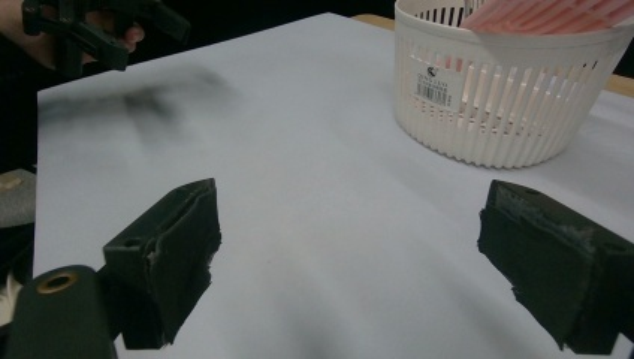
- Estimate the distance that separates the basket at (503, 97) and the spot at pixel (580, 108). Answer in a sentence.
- Measured in 3D, the distance from the basket at (503, 97) to the spot at pixel (580, 108) is 2.4 in.
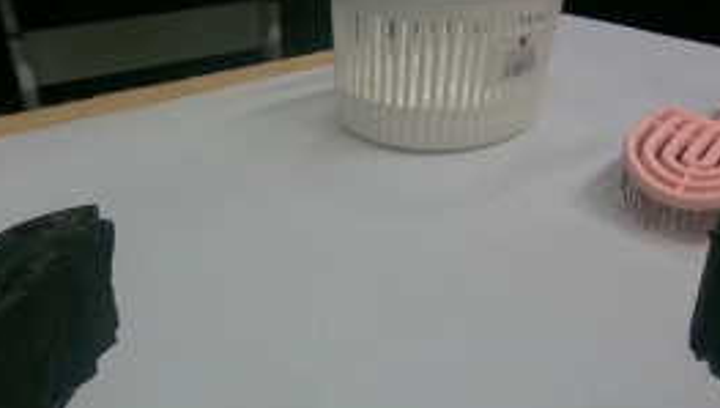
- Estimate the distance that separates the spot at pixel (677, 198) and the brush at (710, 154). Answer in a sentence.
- Measured in 3D, the distance from the spot at pixel (677, 198) to the brush at (710, 154) is 1.8 in.
